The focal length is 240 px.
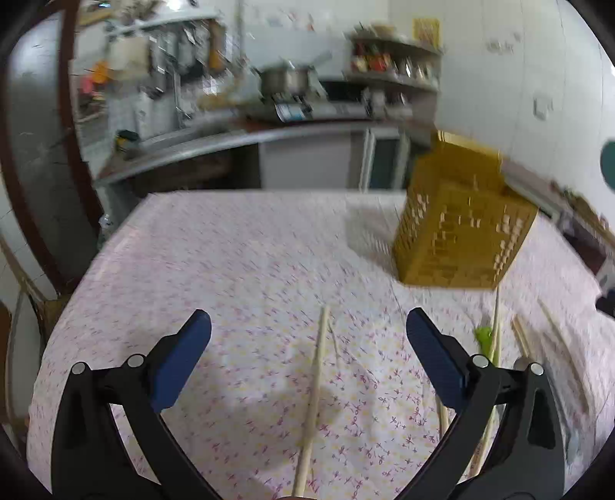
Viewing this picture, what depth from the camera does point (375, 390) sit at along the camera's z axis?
16.1cm

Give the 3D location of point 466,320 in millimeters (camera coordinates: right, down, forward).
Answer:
(175, 83, 210)

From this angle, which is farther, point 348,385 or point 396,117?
point 396,117

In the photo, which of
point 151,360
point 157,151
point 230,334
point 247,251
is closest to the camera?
point 151,360

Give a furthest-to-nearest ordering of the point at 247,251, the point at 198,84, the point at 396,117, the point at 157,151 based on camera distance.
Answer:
the point at 396,117, the point at 198,84, the point at 157,151, the point at 247,251

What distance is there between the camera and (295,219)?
1.123 ft

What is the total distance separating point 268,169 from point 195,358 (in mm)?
916

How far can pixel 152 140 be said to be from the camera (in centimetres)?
82.3

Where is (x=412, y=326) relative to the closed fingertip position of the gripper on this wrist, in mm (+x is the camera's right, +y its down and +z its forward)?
(49, 3, -31)

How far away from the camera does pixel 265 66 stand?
3.568ft

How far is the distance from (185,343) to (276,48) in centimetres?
156.2

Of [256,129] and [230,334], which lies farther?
[256,129]

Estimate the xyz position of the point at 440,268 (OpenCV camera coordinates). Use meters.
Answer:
(0.149, 0.026, 0.236)

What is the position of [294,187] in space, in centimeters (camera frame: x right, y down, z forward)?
(-6.0, -27.1, 108.3)

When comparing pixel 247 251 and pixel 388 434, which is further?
pixel 247 251

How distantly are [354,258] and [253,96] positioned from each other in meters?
1.32

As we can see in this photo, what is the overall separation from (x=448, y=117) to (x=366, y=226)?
172.2cm

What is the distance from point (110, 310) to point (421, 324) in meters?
0.29

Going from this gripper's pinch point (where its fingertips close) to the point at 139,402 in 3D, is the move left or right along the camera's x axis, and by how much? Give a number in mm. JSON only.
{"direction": "left", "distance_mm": 46}

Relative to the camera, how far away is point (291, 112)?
2.821 ft

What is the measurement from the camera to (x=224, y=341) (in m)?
0.19

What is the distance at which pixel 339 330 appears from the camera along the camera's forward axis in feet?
0.68

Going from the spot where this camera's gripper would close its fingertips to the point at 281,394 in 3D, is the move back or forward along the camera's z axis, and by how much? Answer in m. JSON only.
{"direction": "forward", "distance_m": 0.026}

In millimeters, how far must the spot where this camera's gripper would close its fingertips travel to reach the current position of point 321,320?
91

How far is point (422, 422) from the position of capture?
0.13 meters

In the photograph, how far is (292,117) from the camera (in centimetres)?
86.6

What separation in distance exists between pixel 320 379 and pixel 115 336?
0.21 meters
